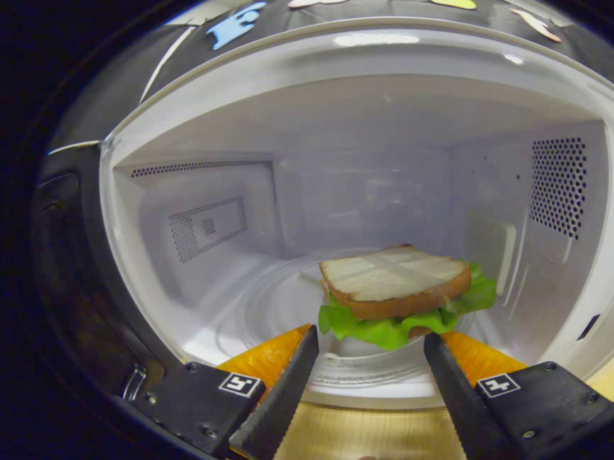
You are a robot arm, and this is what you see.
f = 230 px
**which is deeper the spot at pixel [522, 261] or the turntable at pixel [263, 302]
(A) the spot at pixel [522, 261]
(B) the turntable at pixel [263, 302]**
(B) the turntable at pixel [263, 302]

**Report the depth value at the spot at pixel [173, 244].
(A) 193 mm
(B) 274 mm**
(A) 193 mm

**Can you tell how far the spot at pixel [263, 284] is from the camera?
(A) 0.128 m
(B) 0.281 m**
(B) 0.281 m

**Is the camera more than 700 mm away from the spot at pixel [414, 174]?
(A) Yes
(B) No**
(B) No

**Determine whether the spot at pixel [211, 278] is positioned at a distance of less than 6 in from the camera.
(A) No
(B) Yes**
(A) No

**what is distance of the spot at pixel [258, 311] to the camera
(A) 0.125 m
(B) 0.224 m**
(B) 0.224 m

